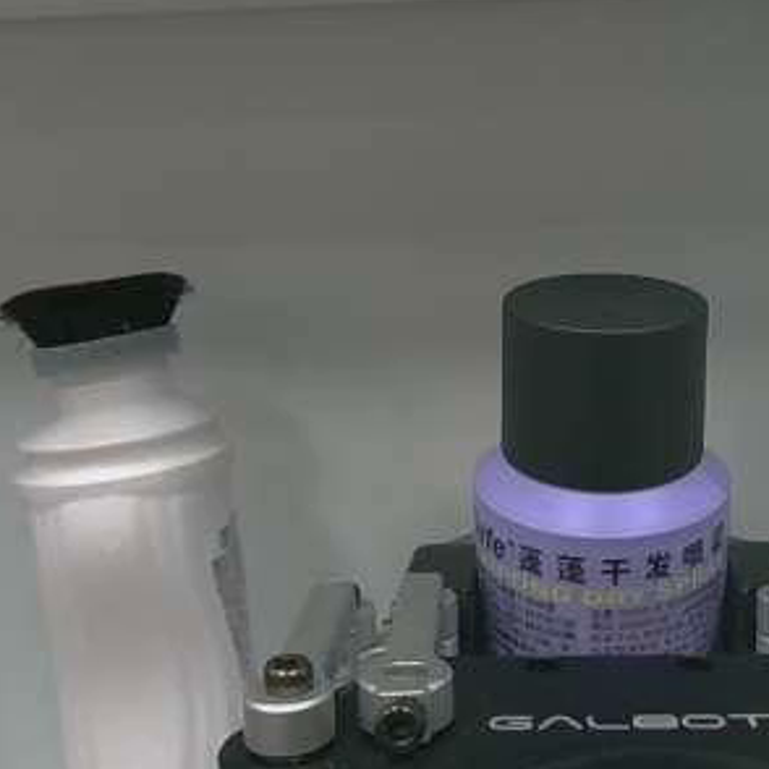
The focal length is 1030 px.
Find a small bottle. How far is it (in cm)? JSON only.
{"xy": [124, 479], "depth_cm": 18.6}
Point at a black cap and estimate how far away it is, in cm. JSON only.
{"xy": [77, 315], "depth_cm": 18.8}
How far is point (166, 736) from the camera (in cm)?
19.1
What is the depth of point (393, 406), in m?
0.254
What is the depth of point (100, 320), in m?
0.189
